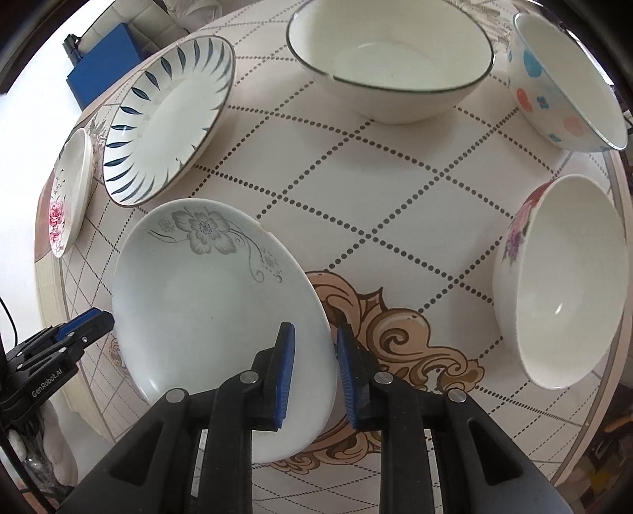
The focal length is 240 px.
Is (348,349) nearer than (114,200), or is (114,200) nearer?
(348,349)

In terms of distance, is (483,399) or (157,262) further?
(157,262)

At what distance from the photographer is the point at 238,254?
0.498ft

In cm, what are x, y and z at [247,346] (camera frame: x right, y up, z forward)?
(-4.8, -5.6, 16.5)

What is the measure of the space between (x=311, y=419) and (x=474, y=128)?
0.213 meters

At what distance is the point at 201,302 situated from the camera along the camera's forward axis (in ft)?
0.560

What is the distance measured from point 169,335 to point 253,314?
90 mm

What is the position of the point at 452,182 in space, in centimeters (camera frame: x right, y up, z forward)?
(8.7, 5.4, 12.8)

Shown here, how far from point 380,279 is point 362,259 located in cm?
1.6

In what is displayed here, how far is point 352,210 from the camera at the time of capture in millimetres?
145

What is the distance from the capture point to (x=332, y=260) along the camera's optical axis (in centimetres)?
15.1

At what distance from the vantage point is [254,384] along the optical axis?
73 millimetres

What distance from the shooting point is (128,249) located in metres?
0.157

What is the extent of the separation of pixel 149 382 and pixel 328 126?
0.258 metres

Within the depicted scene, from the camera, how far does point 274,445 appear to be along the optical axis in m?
0.126

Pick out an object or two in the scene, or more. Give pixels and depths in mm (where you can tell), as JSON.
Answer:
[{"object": "blue-leaf plate", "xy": [166, 119], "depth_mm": 179}, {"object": "dotted bowl", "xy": [561, 87]}, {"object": "dark-rimmed bowl", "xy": [392, 55]}, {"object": "table", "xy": [376, 198], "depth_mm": 141}, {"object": "rose bowl", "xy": [561, 285]}, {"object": "pink-flower plate", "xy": [69, 190]}]

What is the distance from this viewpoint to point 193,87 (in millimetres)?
169

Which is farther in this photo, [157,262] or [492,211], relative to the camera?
[157,262]
